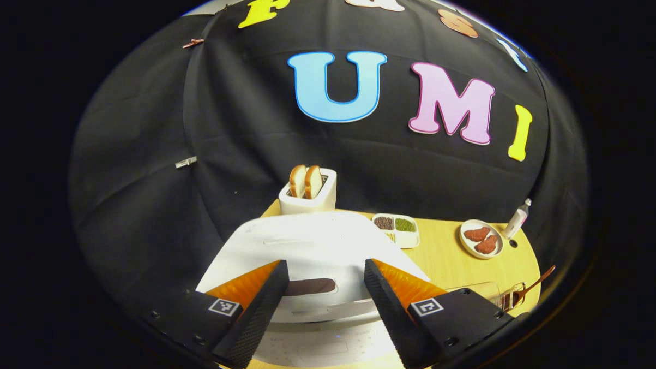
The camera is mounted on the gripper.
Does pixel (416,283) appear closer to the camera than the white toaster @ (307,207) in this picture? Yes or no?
yes

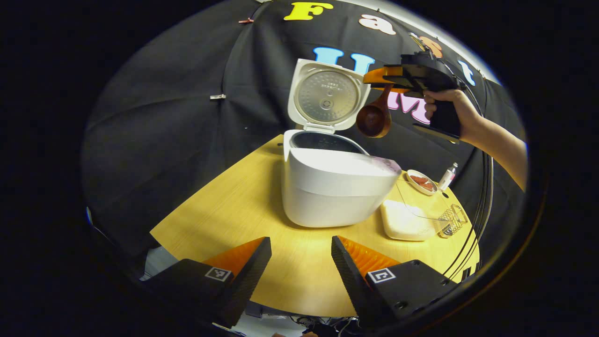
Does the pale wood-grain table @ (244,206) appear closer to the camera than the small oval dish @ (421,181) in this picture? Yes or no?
yes

